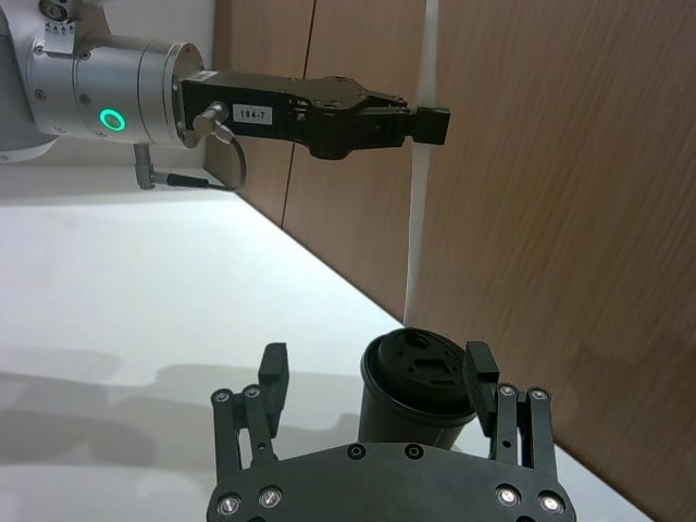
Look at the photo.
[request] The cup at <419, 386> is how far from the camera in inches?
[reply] 10.9 in
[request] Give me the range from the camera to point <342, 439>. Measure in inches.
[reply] 14.2 in
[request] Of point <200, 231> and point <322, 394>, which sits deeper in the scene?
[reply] Point <200, 231>
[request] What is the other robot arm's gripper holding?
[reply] A long white strip.
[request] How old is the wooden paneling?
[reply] Can't tell from the photo.
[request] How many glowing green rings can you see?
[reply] There is one glowing green ring.
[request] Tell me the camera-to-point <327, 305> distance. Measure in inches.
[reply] 21.9 in
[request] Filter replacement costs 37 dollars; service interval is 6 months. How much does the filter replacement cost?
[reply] 37 dollars.
